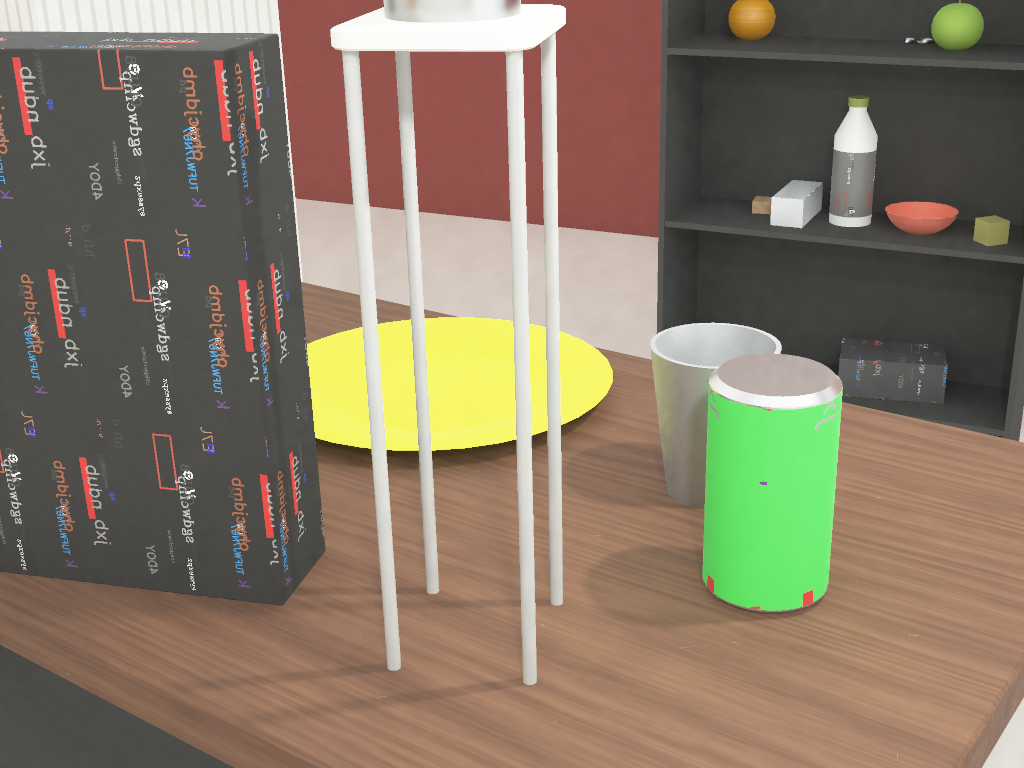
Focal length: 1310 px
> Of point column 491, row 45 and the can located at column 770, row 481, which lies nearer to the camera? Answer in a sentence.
Point column 491, row 45 and the can located at column 770, row 481 differ in depth, and the closer of them is point column 491, row 45.
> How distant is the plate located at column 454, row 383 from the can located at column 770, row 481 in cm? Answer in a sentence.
The can located at column 770, row 481 and the plate located at column 454, row 383 sit about 37.0 cm from each other.
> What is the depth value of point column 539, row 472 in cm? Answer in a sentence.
The camera depth at point column 539, row 472 is 83.9 cm.
